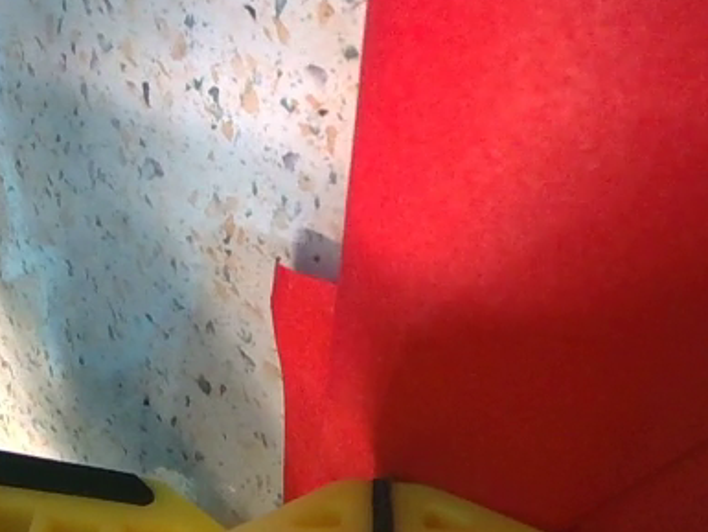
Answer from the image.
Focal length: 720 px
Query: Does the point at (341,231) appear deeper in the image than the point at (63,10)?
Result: Nope
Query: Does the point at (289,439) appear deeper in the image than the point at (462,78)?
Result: Yep
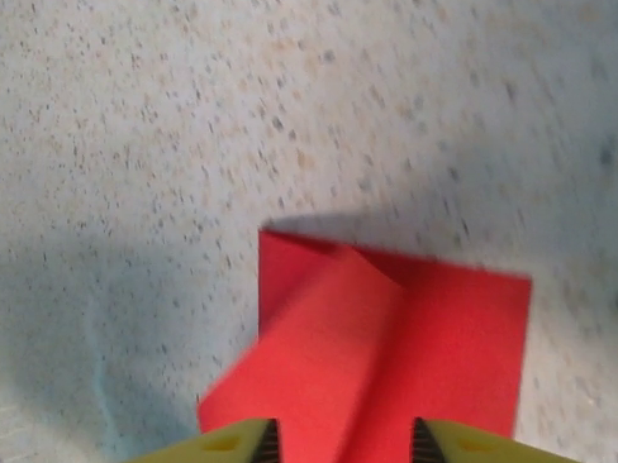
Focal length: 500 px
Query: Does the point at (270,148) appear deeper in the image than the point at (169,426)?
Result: Nope
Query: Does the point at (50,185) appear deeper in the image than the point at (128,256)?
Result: Yep
